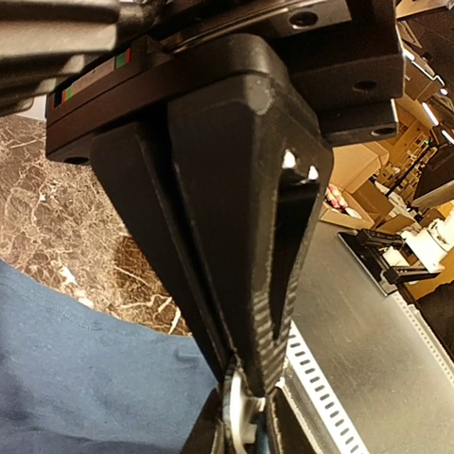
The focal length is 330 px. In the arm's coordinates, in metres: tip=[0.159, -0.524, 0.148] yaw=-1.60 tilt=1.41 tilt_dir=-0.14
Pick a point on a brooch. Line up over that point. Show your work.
Brooch: pixel (236, 415)
Going straight down, the gripper lands at: (246, 400)
Gap right in the image: about -0.012 m
Gap up in the image: about -0.012 m
Image right, in the arm's axes = (cos(yaw), sin(yaw)) = (cos(-1.60), sin(-1.60)) = (-0.029, -1.000)
Image up, in the arm's axes = (-sin(yaw), cos(yaw)) = (1.000, -0.029)
Move = gap right * image right + gap up * image up = -0.012 * (-0.029, -1.000) + (-0.012) * (1.000, -0.029) = (-0.012, 0.012) m
New position = tip + move = (0.159, -0.524) + (-0.012, 0.012) = (0.147, -0.512) m
Length of the move = sqrt((-0.012)^2 + 0.012^2) = 0.017 m
Lined up before moving (within 0.02 m)? 0.017 < 0.02, so yes
